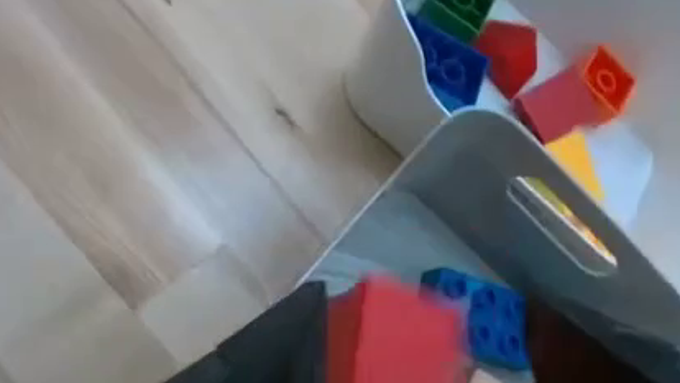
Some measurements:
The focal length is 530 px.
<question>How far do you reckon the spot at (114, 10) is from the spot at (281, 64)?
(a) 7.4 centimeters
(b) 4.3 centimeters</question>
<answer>a</answer>
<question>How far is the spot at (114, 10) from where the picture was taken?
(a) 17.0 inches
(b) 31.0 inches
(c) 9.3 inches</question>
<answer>c</answer>
